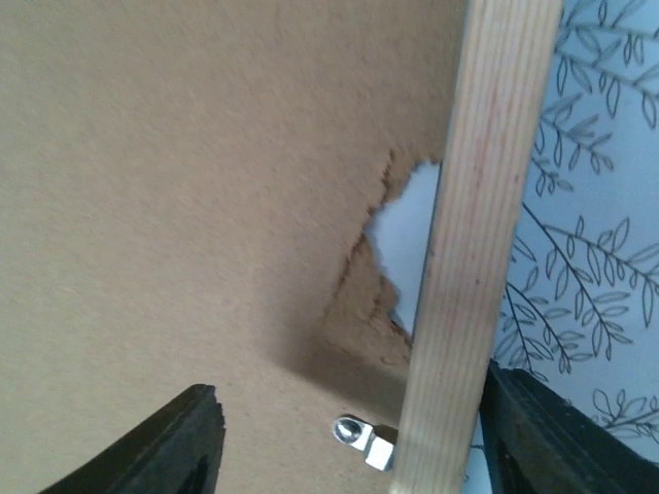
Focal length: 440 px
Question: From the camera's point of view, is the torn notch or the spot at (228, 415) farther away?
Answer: The spot at (228, 415)

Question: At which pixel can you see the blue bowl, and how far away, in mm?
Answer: Not in the image

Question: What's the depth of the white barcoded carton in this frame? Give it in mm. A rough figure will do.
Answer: Not found

